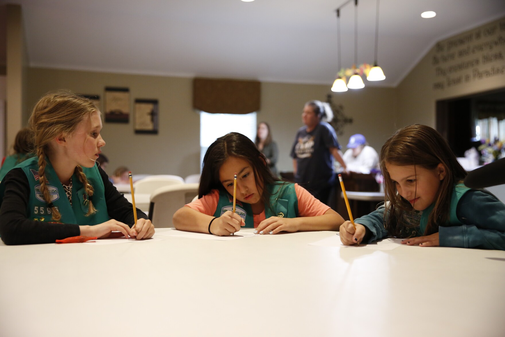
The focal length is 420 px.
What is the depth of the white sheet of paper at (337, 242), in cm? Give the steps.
Edges: (319, 240), (400, 245)
Real span ~ 23.0 cm
Span in the image = sqrt((400 - 319)**2 + (245 - 240)**2) = 81 px
Distance = focal length * real span / span in the image = 420 * 23.0 / 81 = 119.3 cm
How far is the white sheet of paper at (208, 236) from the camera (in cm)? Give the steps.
Edges: (154, 233), (259, 235)
Real span ~ 34.5 cm
Span in the image = sqrt((259 - 154)**2 + (235 - 233)**2) = 105 px
Distance = focal length * real span / span in the image = 420 * 34.5 / 105 = 138.0 cm
